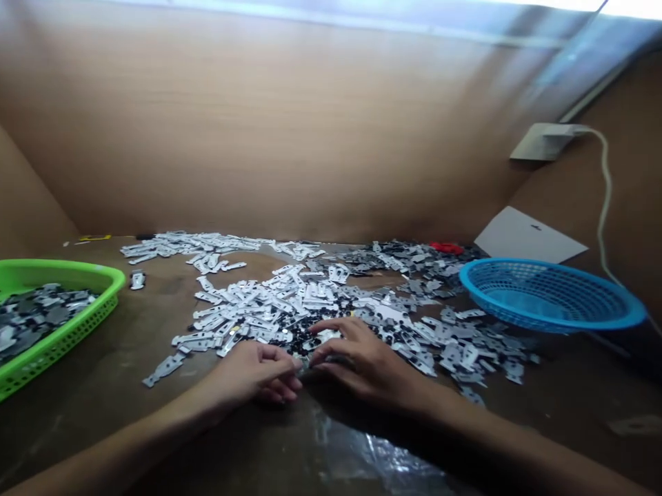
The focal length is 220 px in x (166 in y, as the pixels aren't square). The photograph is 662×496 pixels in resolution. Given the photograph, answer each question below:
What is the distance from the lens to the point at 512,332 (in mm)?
450

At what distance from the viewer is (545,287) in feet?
1.83

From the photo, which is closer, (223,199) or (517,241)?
(223,199)

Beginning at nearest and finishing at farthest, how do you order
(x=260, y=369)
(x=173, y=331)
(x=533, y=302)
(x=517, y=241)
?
(x=260, y=369) → (x=173, y=331) → (x=533, y=302) → (x=517, y=241)

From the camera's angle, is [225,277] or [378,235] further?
[378,235]

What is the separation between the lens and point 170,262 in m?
0.47

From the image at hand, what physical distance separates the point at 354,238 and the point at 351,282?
0.24 metres

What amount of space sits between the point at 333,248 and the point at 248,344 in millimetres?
440

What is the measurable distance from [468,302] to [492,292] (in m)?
0.07

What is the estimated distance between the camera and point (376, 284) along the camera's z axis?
1.721ft

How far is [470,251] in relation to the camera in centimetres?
74.3

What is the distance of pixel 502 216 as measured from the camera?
69.1 centimetres

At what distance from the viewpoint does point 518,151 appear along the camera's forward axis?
1.844ft

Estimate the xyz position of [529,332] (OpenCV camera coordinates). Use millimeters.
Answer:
(352, 203, 462)

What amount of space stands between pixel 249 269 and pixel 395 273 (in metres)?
0.37

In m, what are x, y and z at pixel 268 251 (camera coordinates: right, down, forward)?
(-0.178, 0.011, 0.587)

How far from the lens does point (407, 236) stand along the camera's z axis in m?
0.74

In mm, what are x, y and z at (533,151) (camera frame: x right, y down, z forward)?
(440, -284, 561)

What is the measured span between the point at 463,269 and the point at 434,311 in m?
0.15

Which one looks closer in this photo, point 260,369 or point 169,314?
point 260,369

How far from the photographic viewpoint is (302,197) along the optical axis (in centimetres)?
59.5

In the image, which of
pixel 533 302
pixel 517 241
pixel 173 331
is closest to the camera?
pixel 173 331

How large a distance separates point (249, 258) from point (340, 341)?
37.3 cm
